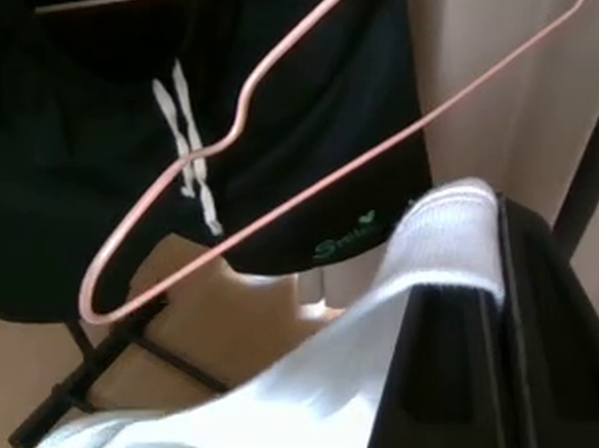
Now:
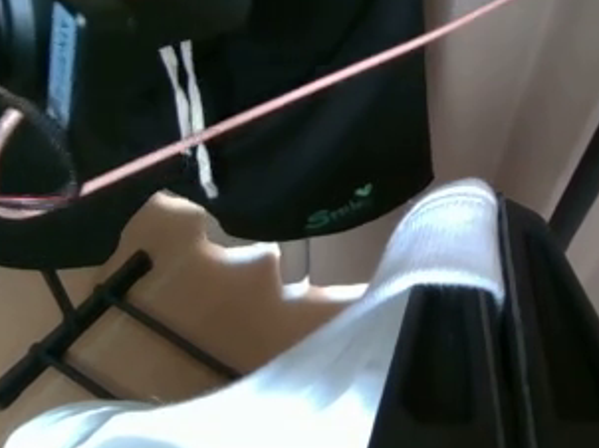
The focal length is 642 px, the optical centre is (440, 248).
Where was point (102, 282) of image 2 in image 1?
[120, 320]
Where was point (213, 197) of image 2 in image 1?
[218, 234]
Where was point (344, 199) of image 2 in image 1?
[348, 227]
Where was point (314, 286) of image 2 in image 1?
[330, 308]
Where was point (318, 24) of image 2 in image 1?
[310, 62]
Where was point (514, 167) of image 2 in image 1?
[517, 184]
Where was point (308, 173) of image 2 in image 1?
[310, 205]
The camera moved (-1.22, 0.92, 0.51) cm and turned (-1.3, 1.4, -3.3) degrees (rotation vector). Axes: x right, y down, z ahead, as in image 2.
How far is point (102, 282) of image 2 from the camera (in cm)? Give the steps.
In image 1: (120, 320)
Lens distortion: small
With the camera's turn undone = (120, 320) rotated by (1.3, -1.4, 3.3) degrees = (98, 287)
Disparity in y = 287 − 282 = 5 px, too small to triangulate
Estimated depth ≈ 134.1 cm
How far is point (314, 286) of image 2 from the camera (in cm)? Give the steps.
In image 1: (330, 308)
Lens distortion: small
With the camera's turn undone = (330, 308) rotated by (1.3, -1.4, 3.3) degrees = (311, 287)
Disparity in x = 311 − 314 = -3 px, too small to triangulate
Estimated depth ≈ 142.8 cm
